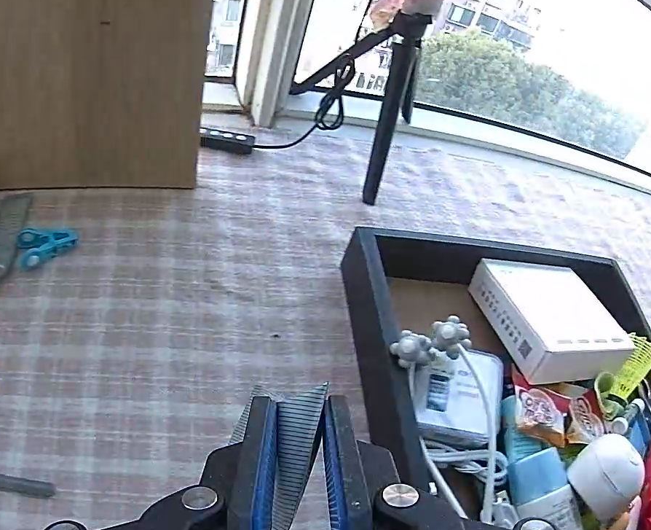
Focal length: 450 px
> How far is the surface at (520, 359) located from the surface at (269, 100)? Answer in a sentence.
The vector from the surface at (520, 359) to the surface at (269, 100) has a length of 0.350 metres.
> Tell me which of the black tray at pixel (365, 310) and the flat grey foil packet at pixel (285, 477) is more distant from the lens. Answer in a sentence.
Of the black tray at pixel (365, 310) and the flat grey foil packet at pixel (285, 477), the camera is farther from the black tray.
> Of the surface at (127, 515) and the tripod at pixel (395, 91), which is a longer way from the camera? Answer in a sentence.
Given the surface at (127, 515) and the tripod at pixel (395, 91), the farther one from the lens is the tripod at pixel (395, 91).
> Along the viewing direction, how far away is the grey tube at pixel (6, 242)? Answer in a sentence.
The photo places the grey tube at pixel (6, 242) at a depth of 0.293 metres.
